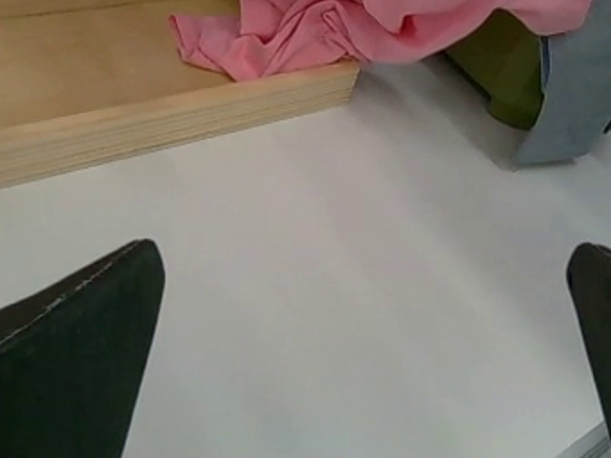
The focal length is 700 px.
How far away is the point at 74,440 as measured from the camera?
0.373 ft

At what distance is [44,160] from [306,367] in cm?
27.8

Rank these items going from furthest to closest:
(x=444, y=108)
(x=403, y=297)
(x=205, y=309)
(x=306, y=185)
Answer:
(x=444, y=108) → (x=306, y=185) → (x=403, y=297) → (x=205, y=309)

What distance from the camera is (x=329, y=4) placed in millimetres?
709

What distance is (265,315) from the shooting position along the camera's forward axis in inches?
22.82

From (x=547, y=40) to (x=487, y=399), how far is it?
0.343 m

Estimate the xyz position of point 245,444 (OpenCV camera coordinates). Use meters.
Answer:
(-0.041, 0.149, 0.509)

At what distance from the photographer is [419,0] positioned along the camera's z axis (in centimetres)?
62.8

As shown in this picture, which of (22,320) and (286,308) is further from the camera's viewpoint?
(286,308)

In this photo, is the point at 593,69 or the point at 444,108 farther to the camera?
the point at 444,108

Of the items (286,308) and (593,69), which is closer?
(286,308)

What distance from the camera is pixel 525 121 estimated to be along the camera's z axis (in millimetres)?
824

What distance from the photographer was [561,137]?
2.427 feet

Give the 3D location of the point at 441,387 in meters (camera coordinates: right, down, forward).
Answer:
(0.111, 0.128, 0.574)

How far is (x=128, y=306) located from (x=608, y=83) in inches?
26.76

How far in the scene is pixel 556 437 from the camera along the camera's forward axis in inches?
22.30

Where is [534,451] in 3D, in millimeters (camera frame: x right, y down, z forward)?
(182, 176, 554)

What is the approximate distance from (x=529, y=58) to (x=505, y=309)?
0.303 meters

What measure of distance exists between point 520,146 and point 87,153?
1.431ft

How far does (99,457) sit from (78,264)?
1.543 ft

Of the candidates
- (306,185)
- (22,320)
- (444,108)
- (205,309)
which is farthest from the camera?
(444,108)

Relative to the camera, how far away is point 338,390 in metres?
0.551

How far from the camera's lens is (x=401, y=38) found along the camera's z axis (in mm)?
674
